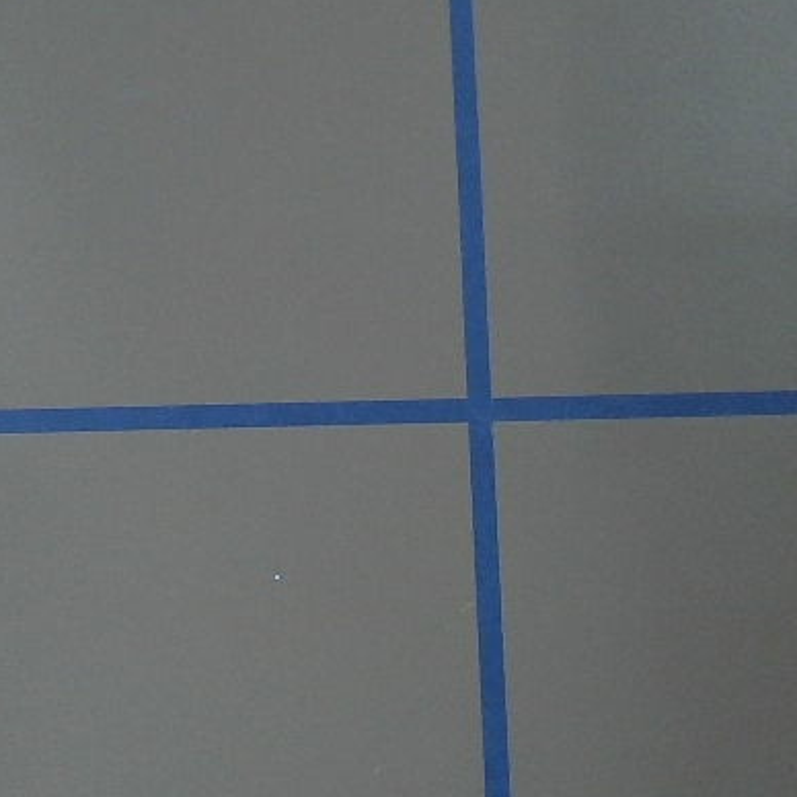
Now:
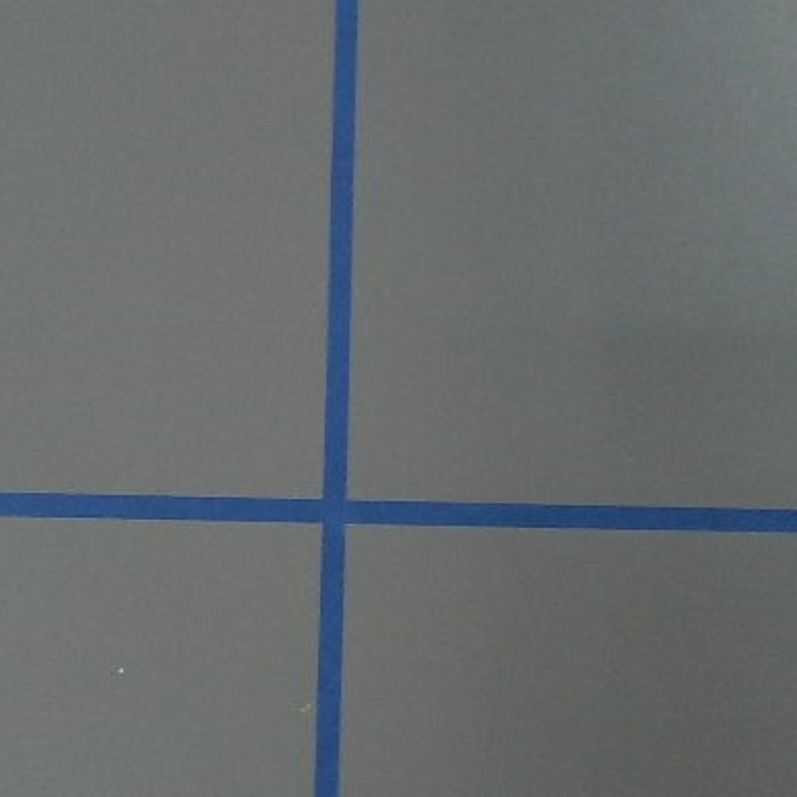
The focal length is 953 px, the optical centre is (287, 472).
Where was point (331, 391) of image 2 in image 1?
[470, 289]
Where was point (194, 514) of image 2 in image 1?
[338, 419]
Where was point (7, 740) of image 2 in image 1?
[165, 653]
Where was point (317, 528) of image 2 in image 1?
[463, 428]
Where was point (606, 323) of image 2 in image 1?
[747, 206]
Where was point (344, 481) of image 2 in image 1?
[487, 381]
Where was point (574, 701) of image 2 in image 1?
[736, 590]
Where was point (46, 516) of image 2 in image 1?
[190, 428]
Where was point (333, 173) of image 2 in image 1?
[459, 69]
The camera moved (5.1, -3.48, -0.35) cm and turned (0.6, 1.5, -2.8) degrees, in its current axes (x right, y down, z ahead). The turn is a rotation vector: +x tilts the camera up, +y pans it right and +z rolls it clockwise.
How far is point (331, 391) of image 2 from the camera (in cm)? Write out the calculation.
Match in image 1: (470, 289)
Lens distortion: small
Without the rotation = (470, 289) rotated by (-0.6, -1.5, 2.8) degrees = (452, 309)
Disparity in x = 452 - 331 = 121 px
Pixels from centre = 452 - 287 = 165 px
Depth = (focal length * move right - pixels from centre * move ahead) / disparity = (953 * 5.1 - 165 * (-0.35)) / 121 = (4860.3 - (-57.75)) / 121 = 4918.05 / 121 = 40.6 cm
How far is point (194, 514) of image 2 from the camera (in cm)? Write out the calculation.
Match in image 1: (338, 419)
Lens distortion: small
Without the rotation = (338, 419) rotated by (-0.6, -1.5, 2.8) degrees = (315, 431)
Disparity in x = 315 - 194 = 121 px
Pixels from centre = 315 - 287 = 28 px
Depth = (focal length * move right - pixels from centre * move ahead) / disparity = (953 * 5.1 - 28 * (-0.35)) / 121 = (4860.3 - (-9.8)) / 121 = 4870.1 / 121 = 40.2 cm
